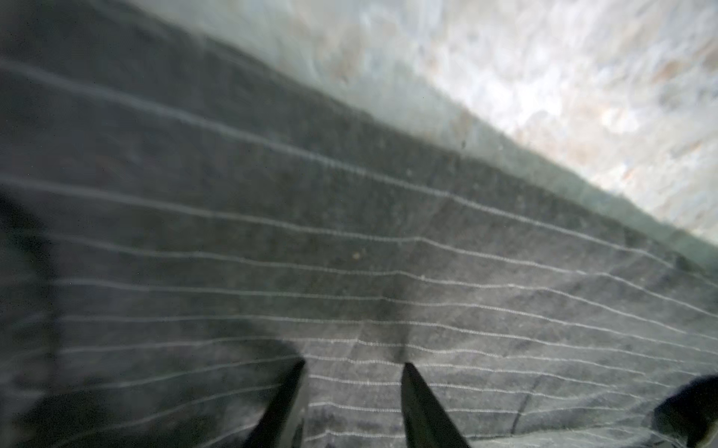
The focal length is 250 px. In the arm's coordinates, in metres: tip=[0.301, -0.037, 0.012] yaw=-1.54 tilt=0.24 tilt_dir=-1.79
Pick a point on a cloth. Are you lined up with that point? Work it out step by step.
Cloth: pixel (357, 258)
Where the gripper would land: (349, 364)
Error right in the image ≈ 0.002 m
Error up in the image ≈ 0.047 m
Image right, in the arm's axes = (cos(yaw), sin(yaw)) = (cos(-1.54), sin(-1.54)) = (0.031, -1.000)
Image up, in the arm's axes = (-sin(yaw), cos(yaw)) = (1.000, 0.031)
Move = error right * image right + error up * image up = 0.002 * (0.031, -1.000) + 0.047 * (1.000, 0.031) = (0.047, -0.001) m
New position = tip + move = (0.301, -0.037) + (0.047, -0.001) = (0.348, -0.038) m
Length of the move = sqrt(0.047^2 + (-0.001)^2) = 0.047 m
Lined up (within 0.02 m)? 0.047 >= 0.02, so no
